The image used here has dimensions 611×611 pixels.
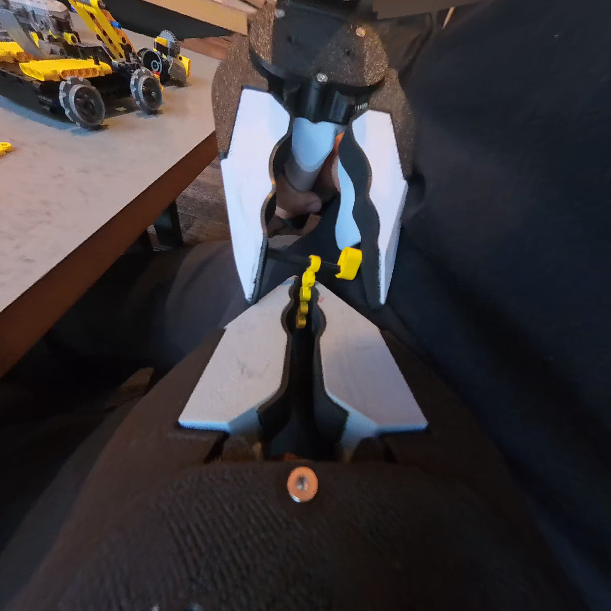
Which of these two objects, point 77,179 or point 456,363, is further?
point 77,179

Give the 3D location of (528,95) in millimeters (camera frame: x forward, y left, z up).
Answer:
(120, -104, 98)

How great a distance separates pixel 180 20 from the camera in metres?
0.517

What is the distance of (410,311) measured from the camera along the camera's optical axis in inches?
4.96

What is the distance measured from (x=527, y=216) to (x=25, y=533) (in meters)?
0.332

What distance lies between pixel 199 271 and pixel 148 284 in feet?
0.202

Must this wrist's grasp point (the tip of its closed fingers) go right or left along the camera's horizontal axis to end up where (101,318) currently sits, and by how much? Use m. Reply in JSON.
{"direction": "left", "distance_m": 0.240}

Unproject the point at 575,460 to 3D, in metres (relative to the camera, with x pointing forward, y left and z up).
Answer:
(0.083, -0.088, -0.051)

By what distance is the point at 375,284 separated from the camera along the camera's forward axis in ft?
0.382

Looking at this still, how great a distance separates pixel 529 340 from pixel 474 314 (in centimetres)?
2.1

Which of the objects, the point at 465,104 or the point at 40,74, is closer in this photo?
the point at 465,104

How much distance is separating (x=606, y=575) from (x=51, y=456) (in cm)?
30.9

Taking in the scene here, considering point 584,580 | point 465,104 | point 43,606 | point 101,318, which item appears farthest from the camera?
point 101,318

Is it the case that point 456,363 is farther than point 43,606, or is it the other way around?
point 456,363

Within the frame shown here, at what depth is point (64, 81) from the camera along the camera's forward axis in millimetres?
223

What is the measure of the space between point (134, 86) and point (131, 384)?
437mm

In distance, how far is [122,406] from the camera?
9.49 inches

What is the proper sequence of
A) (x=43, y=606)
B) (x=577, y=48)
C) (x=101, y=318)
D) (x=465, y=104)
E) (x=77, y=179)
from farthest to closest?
1. (x=101, y=318)
2. (x=77, y=179)
3. (x=465, y=104)
4. (x=577, y=48)
5. (x=43, y=606)

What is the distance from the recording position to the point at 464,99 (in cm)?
14.2

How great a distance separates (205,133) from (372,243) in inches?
11.87

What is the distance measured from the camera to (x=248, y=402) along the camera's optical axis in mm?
69

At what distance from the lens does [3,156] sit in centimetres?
20.2

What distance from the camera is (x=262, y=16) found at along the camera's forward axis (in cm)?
12.8

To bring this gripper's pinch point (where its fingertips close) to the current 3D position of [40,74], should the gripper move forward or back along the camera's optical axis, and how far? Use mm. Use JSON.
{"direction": "forward", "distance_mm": 72}

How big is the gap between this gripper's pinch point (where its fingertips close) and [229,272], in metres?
0.178

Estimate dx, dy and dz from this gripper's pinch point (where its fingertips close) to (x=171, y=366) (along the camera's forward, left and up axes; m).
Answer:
(0.173, 0.170, -0.092)

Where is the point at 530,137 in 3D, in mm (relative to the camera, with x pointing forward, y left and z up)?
(116, -102, 76)
